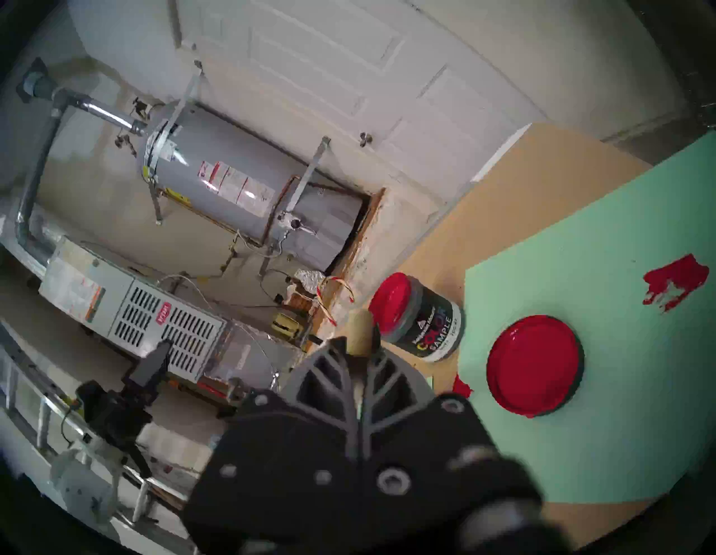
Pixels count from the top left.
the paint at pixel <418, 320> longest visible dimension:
100 millimeters
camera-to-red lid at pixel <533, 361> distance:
180 millimeters
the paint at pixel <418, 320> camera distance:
248 millimeters
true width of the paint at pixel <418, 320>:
63 millimeters
